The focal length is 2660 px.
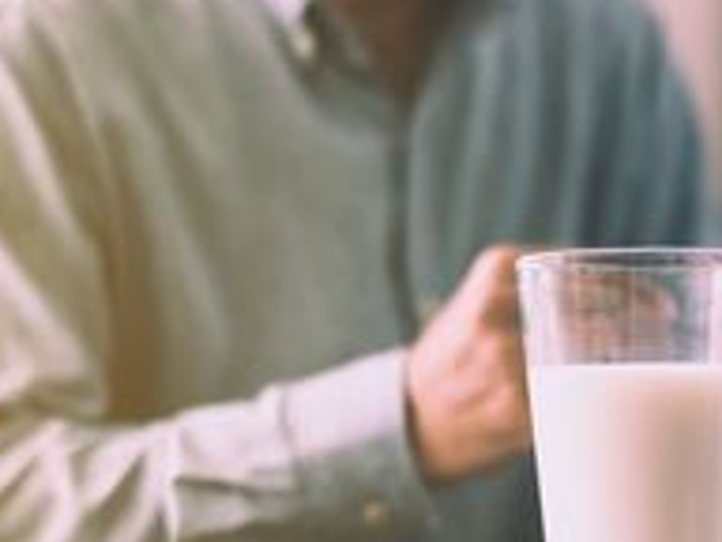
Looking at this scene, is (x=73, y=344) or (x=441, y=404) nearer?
(x=441, y=404)

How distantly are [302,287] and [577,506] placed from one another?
116 centimetres

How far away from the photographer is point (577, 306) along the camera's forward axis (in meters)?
0.88

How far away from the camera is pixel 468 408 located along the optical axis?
148 centimetres

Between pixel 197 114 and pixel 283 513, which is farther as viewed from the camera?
pixel 197 114

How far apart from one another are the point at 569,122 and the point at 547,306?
4.37ft

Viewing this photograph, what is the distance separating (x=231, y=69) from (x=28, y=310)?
0.35 metres

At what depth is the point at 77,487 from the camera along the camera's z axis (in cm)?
163

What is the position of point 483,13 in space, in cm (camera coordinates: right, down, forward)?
(10, -21, 213)

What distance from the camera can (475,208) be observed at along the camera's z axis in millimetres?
2155

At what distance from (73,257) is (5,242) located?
64mm

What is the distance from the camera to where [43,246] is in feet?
6.16

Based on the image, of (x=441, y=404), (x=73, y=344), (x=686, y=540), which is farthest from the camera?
(x=73, y=344)

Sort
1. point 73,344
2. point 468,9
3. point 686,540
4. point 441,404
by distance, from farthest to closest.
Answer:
point 468,9, point 73,344, point 441,404, point 686,540

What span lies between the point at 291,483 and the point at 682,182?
0.81m

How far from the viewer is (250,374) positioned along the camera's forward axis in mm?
2023

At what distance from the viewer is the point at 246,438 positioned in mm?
1563

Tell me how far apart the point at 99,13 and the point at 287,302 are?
26 centimetres

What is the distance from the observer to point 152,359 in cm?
200

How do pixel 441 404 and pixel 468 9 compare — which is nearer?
pixel 441 404

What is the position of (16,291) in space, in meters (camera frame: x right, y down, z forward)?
(-0.23, 0.01, 1.80)

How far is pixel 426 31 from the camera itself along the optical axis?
2.16 meters

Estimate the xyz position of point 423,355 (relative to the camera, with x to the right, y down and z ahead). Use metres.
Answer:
(0.03, 0.05, 1.49)
